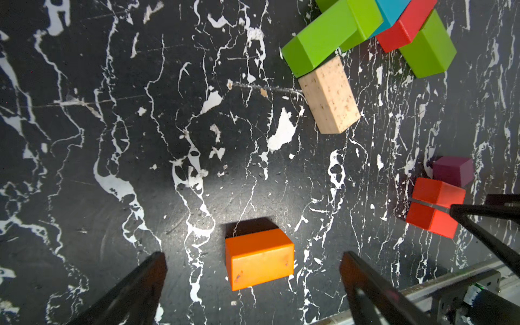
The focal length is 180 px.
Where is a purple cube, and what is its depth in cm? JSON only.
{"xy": [454, 171], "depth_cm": 24.0}
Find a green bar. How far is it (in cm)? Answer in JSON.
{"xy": [306, 51], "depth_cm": 15.0}
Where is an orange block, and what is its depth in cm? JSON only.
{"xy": [259, 253], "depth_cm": 15.4}
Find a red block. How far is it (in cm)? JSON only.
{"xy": [398, 36], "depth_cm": 19.1}
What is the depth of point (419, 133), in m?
0.247
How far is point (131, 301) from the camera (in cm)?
6.6
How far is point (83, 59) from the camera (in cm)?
12.8
